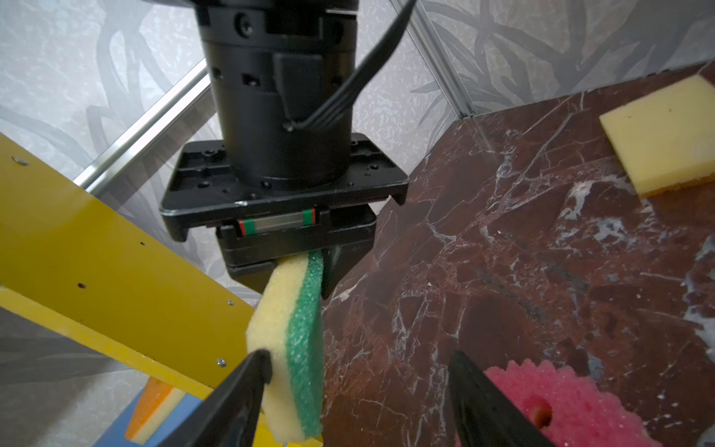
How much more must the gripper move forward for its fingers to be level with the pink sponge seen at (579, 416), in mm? 17 millimeters
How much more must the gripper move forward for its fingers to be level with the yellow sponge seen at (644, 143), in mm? 170 millimeters
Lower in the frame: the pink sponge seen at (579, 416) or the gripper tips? the pink sponge seen at (579, 416)
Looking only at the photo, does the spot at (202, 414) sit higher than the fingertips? no
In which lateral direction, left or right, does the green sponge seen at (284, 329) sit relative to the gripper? left
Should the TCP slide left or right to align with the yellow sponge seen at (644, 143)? right
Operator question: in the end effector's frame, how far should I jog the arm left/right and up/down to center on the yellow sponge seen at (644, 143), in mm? 266 millimeters to the right and 46 millimeters up
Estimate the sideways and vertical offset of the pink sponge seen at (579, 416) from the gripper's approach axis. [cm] 12.5 centimeters to the right and 6.5 centimeters down
